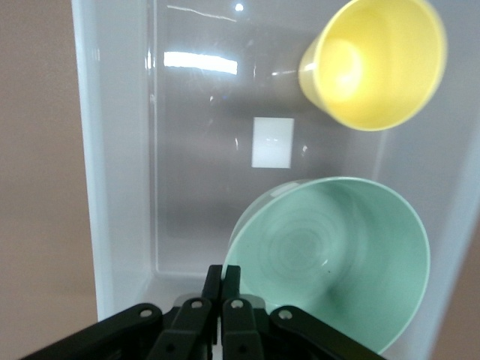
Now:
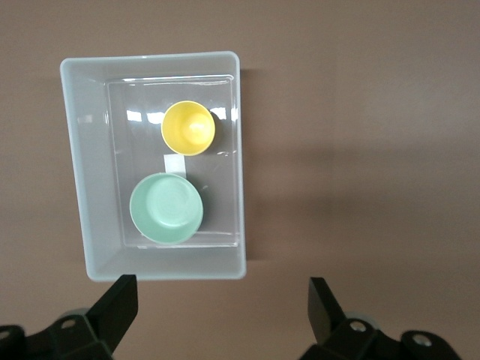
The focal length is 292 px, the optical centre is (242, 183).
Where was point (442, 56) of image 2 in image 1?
out of view
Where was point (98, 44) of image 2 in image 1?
out of view
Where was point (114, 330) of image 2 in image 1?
on the gripper
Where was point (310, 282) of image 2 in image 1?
on the gripper
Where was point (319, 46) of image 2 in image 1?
out of view
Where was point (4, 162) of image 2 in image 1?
out of view
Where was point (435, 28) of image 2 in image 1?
out of view
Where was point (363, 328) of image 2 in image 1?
on the gripper
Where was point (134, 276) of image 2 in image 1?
on the gripper
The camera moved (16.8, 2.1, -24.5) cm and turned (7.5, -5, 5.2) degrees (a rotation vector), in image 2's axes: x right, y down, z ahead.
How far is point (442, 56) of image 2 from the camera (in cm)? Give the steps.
Same point in image 1: out of view, so can't triangulate
Depth by eye ≈ 47.0 cm
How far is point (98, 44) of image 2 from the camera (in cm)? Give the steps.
Same point in image 1: out of view, so can't triangulate
Depth by eye ≈ 47.6 cm
